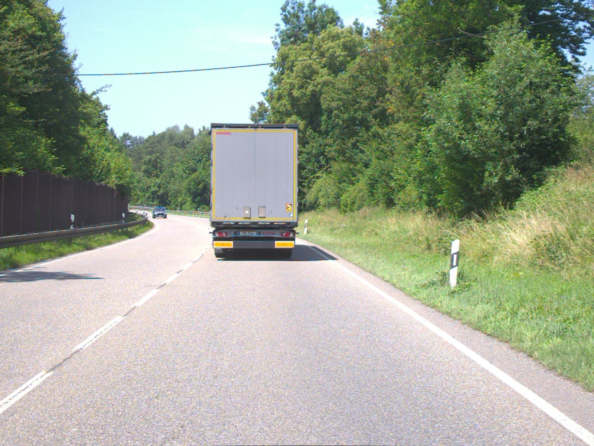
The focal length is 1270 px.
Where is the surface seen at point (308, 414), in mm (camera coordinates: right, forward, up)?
(86, 9364, -1395)

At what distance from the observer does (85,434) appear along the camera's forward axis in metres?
8.42

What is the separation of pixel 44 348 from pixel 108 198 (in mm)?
64023

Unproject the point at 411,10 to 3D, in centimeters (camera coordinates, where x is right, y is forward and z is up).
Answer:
(435, 4834, 800)

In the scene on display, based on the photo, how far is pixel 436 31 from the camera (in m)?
47.5

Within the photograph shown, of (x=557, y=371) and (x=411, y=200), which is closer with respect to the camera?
(x=557, y=371)

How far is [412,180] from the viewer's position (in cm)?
6607

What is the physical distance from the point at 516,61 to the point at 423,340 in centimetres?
2821

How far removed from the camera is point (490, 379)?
1130cm

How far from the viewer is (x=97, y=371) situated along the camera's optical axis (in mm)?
11726

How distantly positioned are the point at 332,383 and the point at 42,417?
9.19 ft

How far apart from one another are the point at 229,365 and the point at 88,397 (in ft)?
7.74

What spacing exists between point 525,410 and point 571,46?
43.8 meters

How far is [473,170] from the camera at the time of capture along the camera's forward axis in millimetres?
43132

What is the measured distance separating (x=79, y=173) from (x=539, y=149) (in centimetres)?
2721

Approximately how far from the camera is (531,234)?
30.0m

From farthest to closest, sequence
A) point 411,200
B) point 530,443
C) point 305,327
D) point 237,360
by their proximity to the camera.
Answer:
1. point 411,200
2. point 305,327
3. point 237,360
4. point 530,443

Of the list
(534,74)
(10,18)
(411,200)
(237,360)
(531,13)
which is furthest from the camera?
(411,200)

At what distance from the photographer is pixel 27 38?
5324 cm

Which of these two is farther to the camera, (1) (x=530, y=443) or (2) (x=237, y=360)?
(2) (x=237, y=360)

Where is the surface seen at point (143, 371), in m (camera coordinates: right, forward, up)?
(-1.42, 11.80, -1.36)

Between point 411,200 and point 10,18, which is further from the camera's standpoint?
point 411,200

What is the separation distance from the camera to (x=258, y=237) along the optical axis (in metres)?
37.3
